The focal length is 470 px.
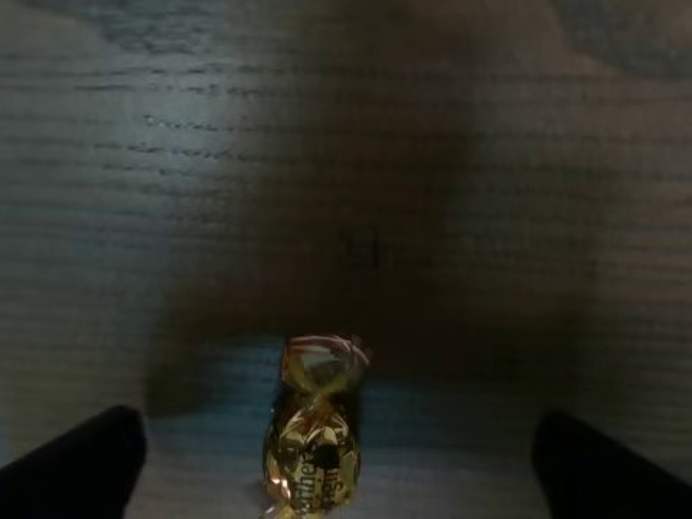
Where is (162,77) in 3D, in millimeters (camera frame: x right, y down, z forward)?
(-33, -33, 86)

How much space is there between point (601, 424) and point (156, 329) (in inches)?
3.95

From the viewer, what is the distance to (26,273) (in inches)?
3.80

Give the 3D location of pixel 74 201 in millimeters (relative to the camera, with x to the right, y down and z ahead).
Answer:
(-53, -11, 92)

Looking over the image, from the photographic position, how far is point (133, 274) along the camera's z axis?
0.096 meters

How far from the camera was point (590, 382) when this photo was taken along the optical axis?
0.335 ft

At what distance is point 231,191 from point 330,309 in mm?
31

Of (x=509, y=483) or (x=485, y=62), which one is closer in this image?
(x=485, y=62)

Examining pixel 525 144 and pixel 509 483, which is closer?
pixel 525 144

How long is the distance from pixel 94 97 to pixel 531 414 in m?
0.110

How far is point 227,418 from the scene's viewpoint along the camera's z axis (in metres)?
0.105

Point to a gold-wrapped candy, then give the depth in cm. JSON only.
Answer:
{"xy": [317, 427], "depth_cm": 9.2}

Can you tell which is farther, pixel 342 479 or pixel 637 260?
pixel 637 260

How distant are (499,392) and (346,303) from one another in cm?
3.9

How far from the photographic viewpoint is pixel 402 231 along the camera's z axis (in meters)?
0.093

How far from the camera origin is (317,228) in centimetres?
9.3

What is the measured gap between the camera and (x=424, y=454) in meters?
0.107

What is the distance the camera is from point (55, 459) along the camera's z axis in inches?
2.87
